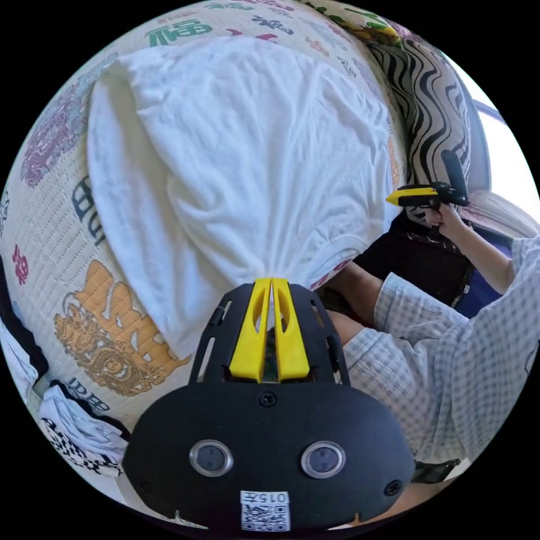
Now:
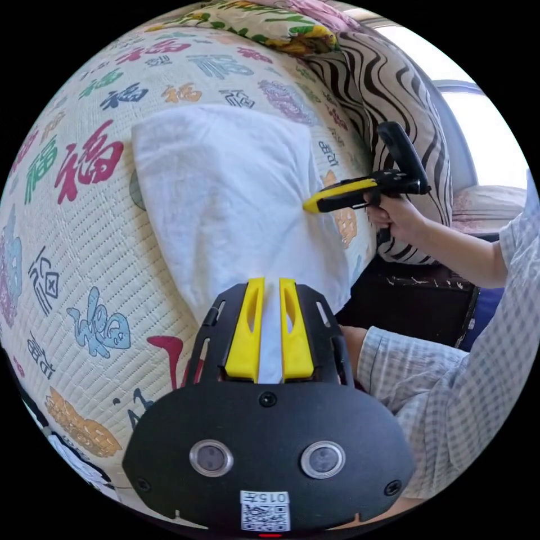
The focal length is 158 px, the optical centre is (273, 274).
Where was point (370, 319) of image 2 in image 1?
[389, 264]
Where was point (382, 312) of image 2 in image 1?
[400, 259]
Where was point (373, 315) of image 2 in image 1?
[392, 261]
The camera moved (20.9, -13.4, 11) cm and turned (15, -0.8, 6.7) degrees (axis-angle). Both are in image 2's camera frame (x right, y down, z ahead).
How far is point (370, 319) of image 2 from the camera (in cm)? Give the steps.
Match in image 1: (389, 264)
Lens distortion: too large to triangulate
Depth ≈ 57.8 cm
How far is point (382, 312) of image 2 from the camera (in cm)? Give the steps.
Match in image 1: (400, 259)
Lens distortion: too large to triangulate
Depth ≈ 54.1 cm
